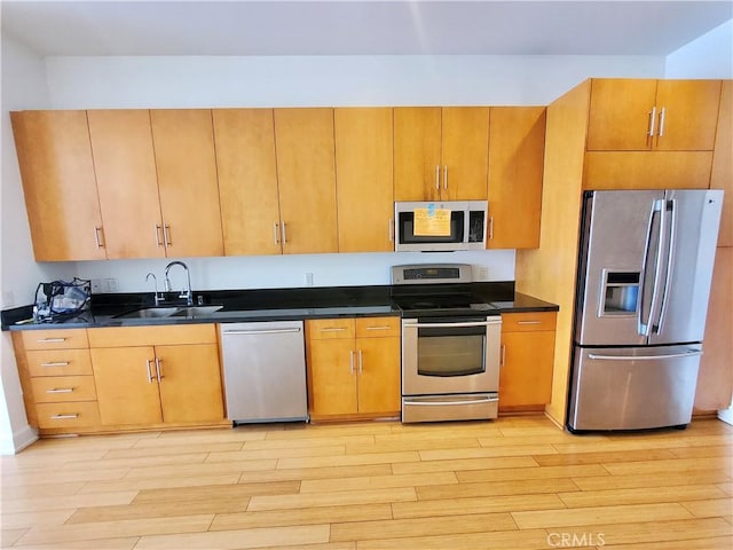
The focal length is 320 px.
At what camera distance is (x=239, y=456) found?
6.96ft

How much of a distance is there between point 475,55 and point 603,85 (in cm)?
106

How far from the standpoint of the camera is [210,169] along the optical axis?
2348mm

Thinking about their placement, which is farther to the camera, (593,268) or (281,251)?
(281,251)

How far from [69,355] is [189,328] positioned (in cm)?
85

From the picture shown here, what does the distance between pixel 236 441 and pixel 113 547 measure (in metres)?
0.82

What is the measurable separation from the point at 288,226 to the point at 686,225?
2654mm

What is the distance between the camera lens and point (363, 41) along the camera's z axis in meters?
2.38

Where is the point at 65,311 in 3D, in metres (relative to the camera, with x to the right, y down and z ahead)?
(-2.18, 0.26, 2.31)

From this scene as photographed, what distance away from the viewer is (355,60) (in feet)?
8.47

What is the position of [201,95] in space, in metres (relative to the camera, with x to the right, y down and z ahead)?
(-1.33, -1.44, 2.56)

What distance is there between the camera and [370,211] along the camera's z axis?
2.46 metres

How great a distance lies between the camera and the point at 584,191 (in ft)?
6.73

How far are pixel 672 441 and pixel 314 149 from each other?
10.7 feet

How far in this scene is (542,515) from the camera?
1.63 metres

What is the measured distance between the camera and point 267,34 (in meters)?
2.25

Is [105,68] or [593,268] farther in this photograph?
[105,68]

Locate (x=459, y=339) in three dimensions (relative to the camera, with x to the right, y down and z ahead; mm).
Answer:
(689, 477, 2354)

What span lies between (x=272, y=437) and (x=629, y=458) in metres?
2.38

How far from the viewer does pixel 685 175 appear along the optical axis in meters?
2.09
